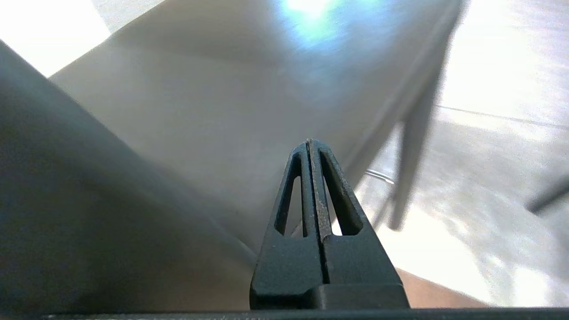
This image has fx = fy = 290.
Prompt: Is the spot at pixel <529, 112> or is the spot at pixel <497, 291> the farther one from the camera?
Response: the spot at pixel <529, 112>

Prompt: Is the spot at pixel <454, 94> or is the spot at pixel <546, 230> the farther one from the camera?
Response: the spot at pixel <454, 94>

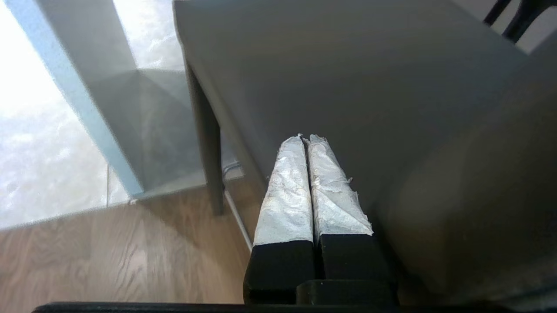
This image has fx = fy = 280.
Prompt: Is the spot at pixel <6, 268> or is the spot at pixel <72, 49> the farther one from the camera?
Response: the spot at pixel <6, 268>

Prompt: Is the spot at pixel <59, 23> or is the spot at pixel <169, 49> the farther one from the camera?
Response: the spot at pixel <169, 49>

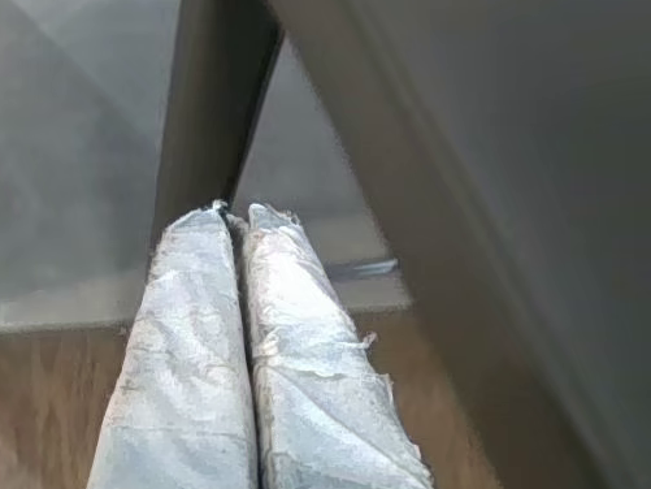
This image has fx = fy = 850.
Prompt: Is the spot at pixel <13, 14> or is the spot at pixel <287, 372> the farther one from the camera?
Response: the spot at pixel <13, 14>

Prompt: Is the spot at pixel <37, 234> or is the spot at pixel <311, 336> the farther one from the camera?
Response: the spot at pixel <37, 234>

